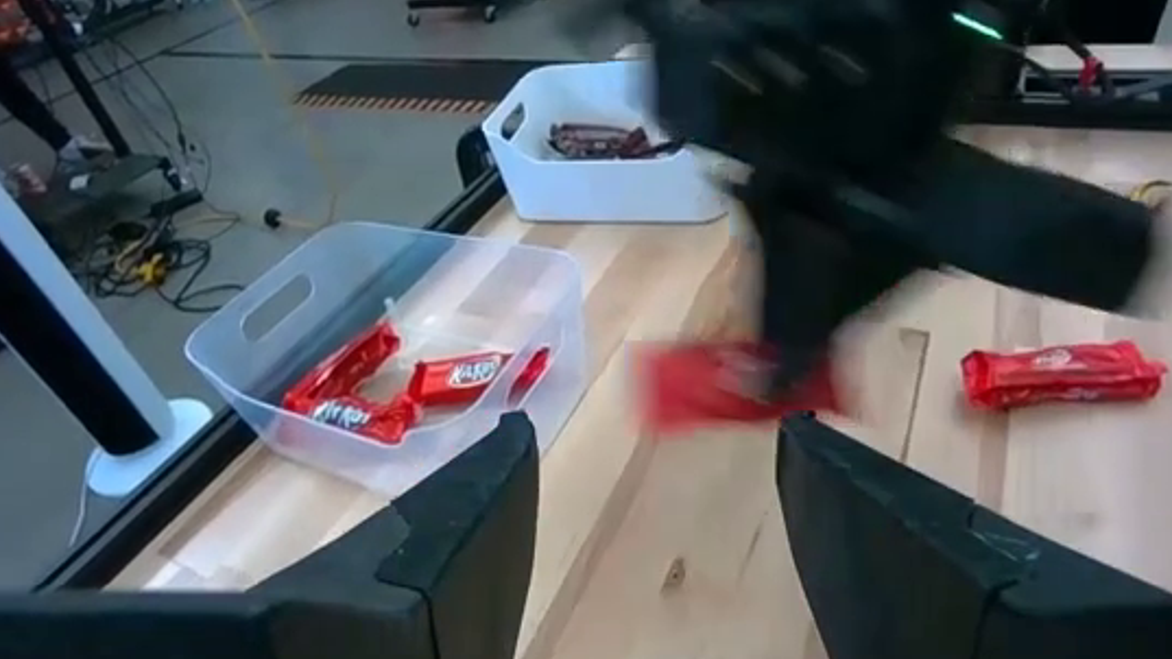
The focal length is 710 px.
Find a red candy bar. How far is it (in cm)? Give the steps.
Location: (1081, 372)
Edges: (962, 382), (1165, 368)
Apparent size = √((1165 − 962)² + (382 − 368)²) = 203 px
Real size ≈ 9.7 cm
Distance from the camera = focal length × real size ÷ apparent size = 710 × 9.7 ÷ 203 = 33.9 cm
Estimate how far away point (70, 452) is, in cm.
178.8
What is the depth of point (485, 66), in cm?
355.3
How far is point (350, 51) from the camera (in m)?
4.136
